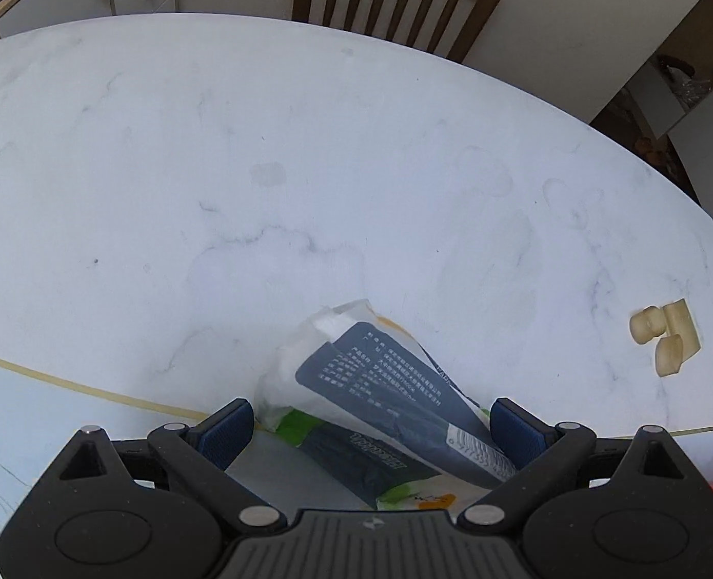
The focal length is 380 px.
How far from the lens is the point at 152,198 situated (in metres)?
0.187

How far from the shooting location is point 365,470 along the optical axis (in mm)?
129

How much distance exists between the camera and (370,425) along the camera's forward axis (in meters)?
0.102

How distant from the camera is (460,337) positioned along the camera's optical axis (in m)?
0.195

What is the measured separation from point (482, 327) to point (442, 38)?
0.886 meters

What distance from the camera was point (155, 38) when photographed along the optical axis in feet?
0.783

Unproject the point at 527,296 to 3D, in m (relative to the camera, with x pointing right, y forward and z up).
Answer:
(0.103, 0.215, -0.003)

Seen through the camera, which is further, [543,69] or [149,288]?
[543,69]

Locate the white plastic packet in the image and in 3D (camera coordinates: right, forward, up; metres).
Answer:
[376,405], at (0.006, 0.107, -0.033)

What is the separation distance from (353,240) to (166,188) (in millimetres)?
109

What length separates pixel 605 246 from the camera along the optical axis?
251 mm

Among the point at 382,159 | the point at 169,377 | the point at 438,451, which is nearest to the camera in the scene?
the point at 438,451

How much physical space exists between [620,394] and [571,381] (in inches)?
1.96

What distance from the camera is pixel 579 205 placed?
260 mm

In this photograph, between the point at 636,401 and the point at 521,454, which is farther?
the point at 636,401

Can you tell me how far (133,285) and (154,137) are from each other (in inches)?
3.93

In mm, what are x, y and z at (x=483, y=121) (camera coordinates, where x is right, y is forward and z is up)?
(98, 269, 133)

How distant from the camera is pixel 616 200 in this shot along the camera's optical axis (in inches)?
11.02
